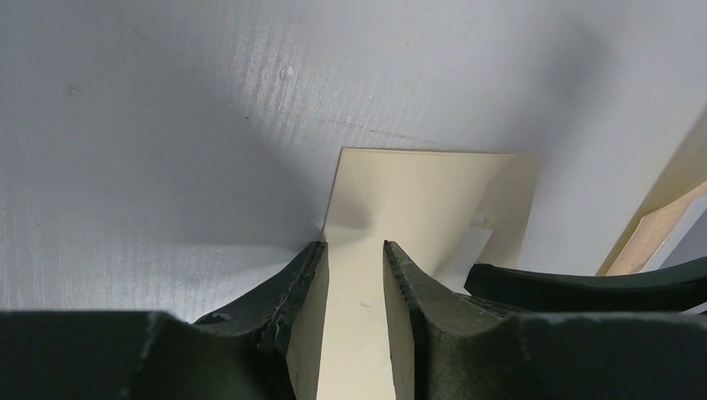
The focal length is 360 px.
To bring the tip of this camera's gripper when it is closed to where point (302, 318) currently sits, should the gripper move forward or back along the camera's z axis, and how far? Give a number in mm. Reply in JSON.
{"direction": "back", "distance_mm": 67}

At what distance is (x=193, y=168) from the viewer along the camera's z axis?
4.48 inches

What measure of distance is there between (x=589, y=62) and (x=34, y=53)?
24.3 centimetres

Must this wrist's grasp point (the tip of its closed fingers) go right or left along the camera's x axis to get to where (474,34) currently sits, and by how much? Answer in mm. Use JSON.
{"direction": "right", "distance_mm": 47}

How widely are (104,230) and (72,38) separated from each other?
0.178 ft

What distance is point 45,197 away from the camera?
97 millimetres

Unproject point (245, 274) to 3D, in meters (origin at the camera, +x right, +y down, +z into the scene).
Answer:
(-0.049, 0.026, 0.146)

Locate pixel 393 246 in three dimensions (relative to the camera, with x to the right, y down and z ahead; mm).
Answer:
(10, 14, 134)

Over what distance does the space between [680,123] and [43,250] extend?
0.452 metres

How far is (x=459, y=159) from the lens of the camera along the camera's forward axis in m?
0.181

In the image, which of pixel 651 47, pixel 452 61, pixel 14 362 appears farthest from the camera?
pixel 651 47

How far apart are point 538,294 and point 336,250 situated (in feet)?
0.419

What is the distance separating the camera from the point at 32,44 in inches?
3.21

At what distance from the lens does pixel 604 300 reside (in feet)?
0.640

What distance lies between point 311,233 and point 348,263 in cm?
3.1

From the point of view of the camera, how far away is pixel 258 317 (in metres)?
0.072

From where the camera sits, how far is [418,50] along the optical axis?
13.8 centimetres

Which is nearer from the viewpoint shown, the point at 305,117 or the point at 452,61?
the point at 305,117

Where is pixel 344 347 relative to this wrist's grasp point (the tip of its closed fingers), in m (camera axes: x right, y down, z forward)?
(-0.011, 0.063, 0.064)

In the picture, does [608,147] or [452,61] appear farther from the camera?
[608,147]

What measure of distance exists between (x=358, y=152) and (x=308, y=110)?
2.9 centimetres

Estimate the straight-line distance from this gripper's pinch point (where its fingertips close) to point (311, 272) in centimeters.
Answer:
4.6

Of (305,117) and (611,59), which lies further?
(611,59)

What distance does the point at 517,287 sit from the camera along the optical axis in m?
0.220

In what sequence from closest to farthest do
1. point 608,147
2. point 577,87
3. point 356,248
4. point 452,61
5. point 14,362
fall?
1. point 14,362
2. point 452,61
3. point 356,248
4. point 577,87
5. point 608,147

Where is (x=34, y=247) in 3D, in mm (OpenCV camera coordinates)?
(-96, 11, 102)

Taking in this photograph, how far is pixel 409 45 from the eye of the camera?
5.30 inches
